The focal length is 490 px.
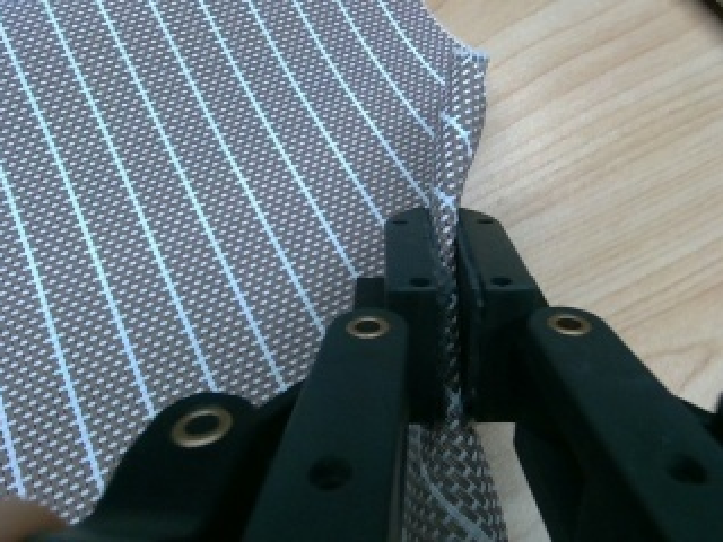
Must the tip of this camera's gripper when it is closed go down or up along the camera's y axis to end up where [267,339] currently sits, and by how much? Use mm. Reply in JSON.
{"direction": "down", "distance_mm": 19}

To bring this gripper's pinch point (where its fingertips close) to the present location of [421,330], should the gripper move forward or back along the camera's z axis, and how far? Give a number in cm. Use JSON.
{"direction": "back", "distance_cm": 2.4}

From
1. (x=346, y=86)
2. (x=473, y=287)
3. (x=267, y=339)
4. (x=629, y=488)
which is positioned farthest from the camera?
(x=346, y=86)

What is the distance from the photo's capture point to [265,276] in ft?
0.373

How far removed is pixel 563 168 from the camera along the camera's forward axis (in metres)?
0.131

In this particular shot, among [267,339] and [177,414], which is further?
[267,339]

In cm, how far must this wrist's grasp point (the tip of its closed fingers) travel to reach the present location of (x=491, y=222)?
1.4

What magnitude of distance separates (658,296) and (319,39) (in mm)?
123

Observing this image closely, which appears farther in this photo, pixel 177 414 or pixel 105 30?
pixel 105 30

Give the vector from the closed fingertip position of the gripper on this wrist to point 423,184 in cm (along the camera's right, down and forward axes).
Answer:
(0.1, -1.7, 1.6)

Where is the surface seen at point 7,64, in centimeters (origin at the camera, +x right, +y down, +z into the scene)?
(-10.2, -6.0, 15.2)

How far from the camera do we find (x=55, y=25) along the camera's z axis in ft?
0.518

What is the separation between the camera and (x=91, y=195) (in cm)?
12.6

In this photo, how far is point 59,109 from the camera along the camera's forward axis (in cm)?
14.3

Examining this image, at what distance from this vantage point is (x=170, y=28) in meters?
0.157

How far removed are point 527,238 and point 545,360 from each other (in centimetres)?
6.2

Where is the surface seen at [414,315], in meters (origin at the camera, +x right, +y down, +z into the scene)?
(0.009, 0.007, 0.082)

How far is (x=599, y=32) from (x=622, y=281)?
0.299ft

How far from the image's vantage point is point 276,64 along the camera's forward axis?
0.495 ft

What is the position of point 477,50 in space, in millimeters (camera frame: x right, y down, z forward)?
(36, -68, 147)

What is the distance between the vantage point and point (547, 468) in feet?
0.235

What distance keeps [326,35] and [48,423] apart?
0.127 metres

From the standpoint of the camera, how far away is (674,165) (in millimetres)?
131

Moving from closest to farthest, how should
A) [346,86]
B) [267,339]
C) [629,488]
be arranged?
[629,488] → [267,339] → [346,86]

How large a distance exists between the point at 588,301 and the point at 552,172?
0.126 ft

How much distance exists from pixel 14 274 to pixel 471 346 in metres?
0.100
